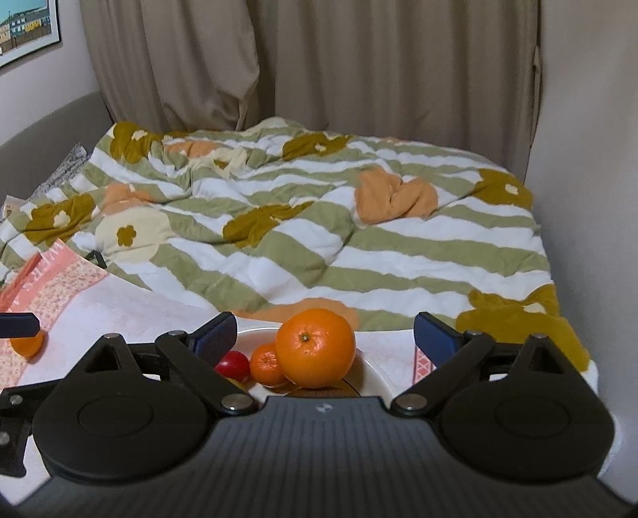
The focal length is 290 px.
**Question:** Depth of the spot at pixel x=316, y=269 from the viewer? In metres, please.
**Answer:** 0.588

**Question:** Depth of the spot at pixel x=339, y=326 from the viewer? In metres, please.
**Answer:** 0.196

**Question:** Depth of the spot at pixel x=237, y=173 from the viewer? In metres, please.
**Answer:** 0.934

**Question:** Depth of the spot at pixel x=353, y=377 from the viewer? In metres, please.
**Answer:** 0.211

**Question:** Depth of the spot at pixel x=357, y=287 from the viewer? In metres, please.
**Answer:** 0.553

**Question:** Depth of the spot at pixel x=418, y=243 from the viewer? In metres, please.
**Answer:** 0.637

